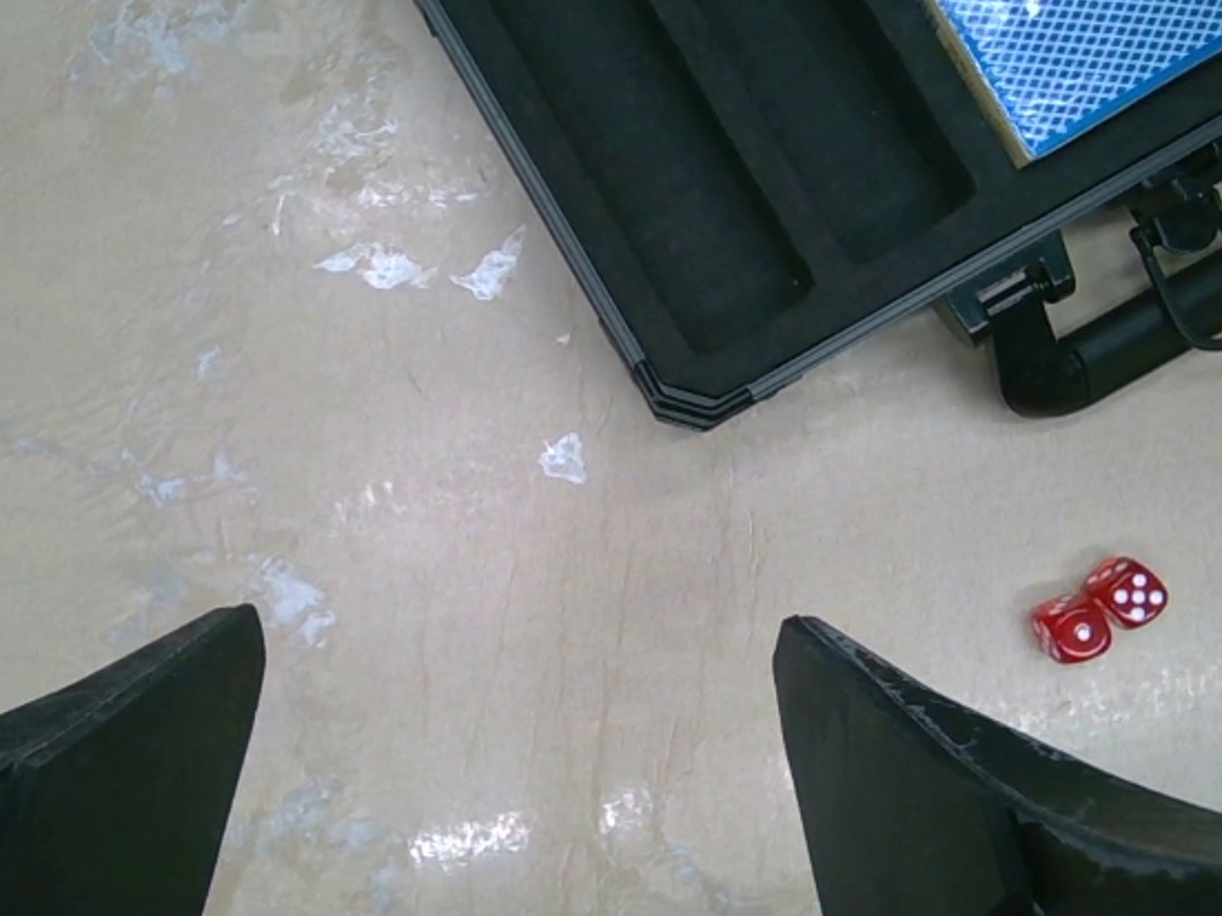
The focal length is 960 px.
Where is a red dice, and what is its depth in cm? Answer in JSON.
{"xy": [1072, 622], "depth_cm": 30.6}
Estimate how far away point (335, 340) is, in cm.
34.1
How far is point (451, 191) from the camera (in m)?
0.336
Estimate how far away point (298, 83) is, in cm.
34.0
